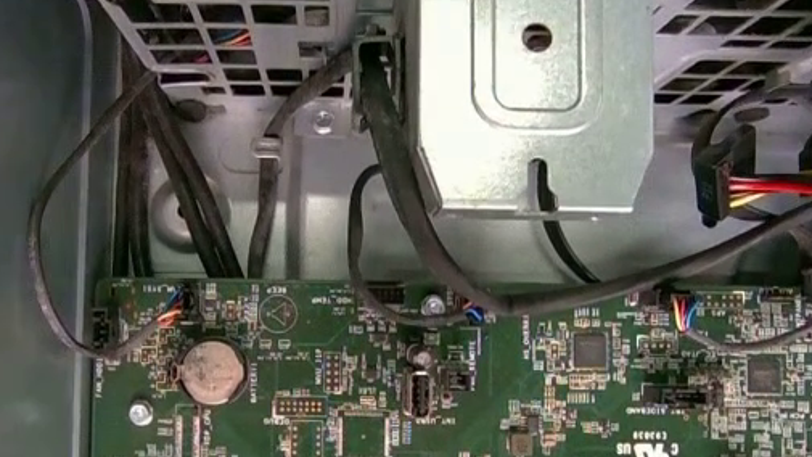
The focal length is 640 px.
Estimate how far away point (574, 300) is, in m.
0.20
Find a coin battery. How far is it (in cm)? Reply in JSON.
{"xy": [209, 370], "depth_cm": 20.1}
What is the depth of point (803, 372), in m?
0.21
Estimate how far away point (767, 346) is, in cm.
20.2
